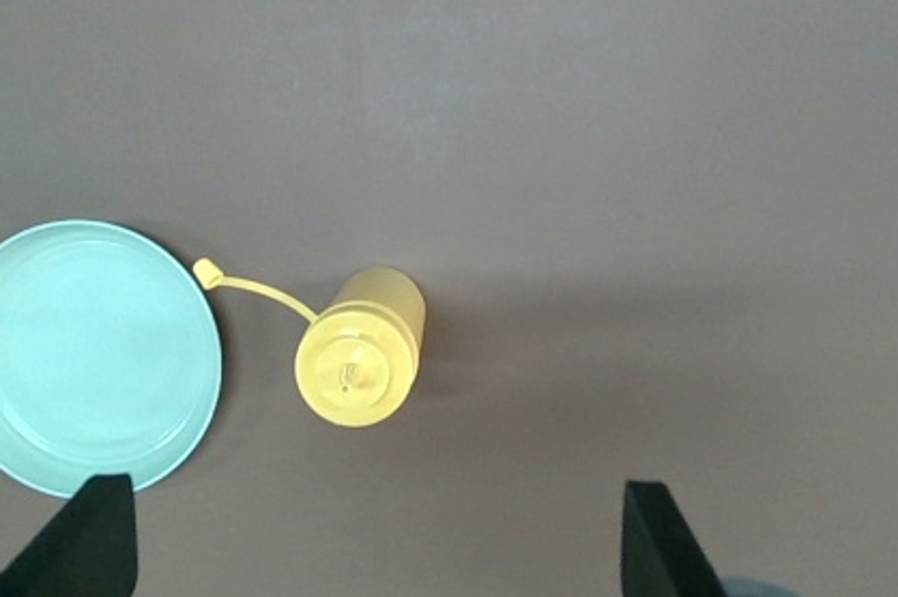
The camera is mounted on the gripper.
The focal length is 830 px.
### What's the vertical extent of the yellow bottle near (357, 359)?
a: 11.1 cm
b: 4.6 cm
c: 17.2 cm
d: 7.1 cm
c

